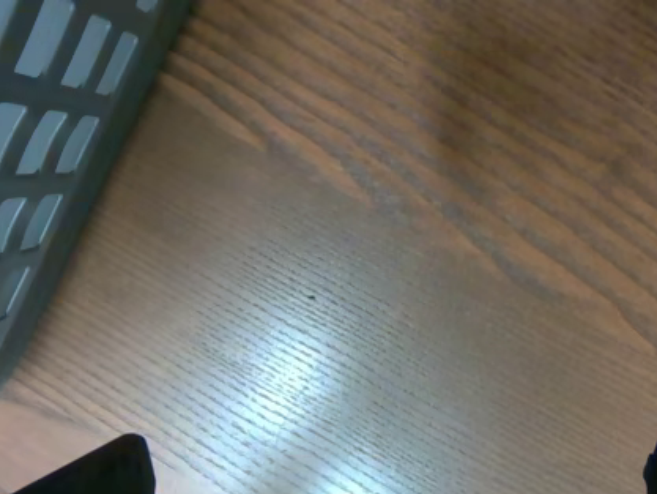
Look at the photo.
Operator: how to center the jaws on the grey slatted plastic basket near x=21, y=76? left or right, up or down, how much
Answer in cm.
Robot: left by 11 centimetres / up by 6 centimetres
